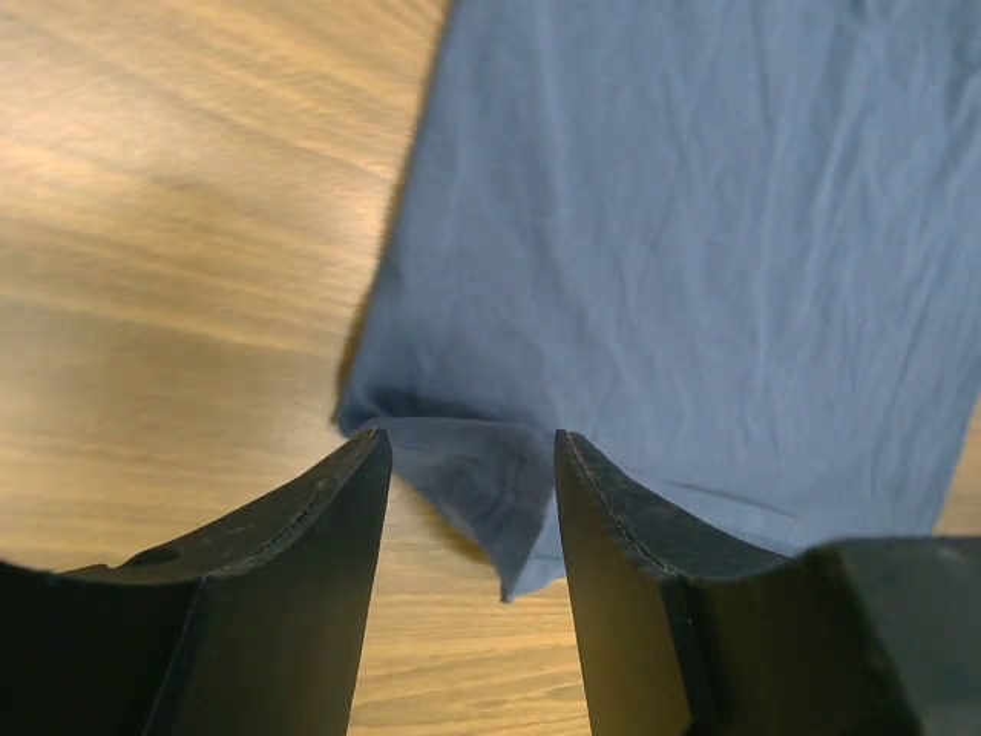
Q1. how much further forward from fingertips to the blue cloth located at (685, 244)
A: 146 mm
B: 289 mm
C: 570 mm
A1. A

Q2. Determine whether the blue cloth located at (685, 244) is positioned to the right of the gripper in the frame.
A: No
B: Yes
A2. B

